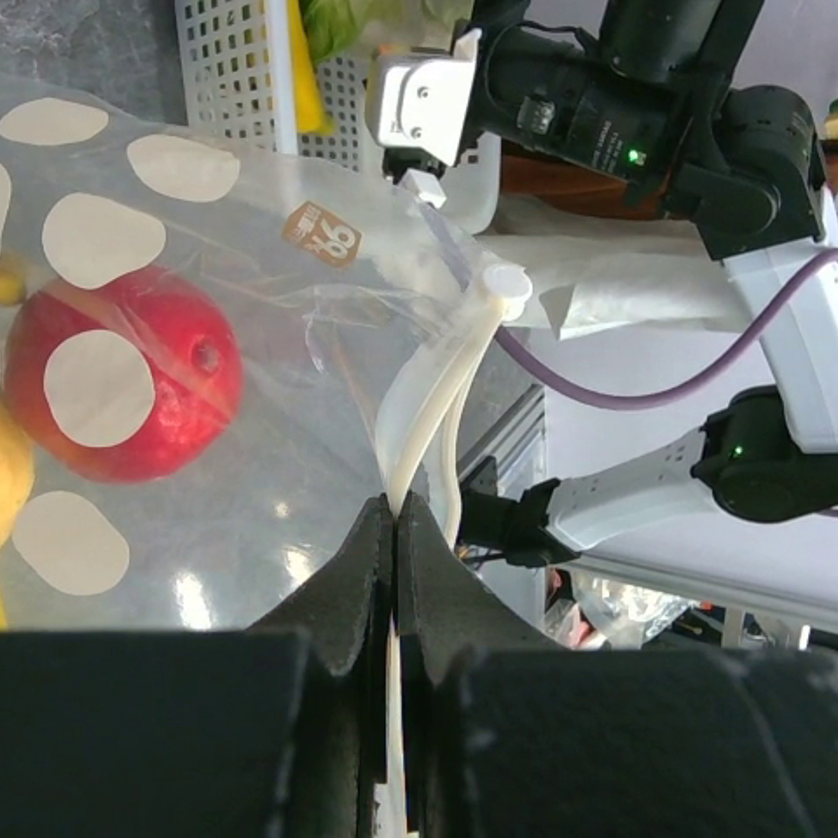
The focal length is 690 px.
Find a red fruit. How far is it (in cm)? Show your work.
Position in the image: (198, 381)
Edge pixels: (4, 393), (239, 361)
Size in the image = sqrt((239 - 4)^2 + (393 - 361)^2) = 237 px
Actual size ≈ 6.8 cm
Distance = focal length * actual size / size in the image = 690 * 6.8 / 237 = 19.8 cm
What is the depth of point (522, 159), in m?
0.61
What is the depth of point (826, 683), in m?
0.03
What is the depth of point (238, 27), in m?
0.33
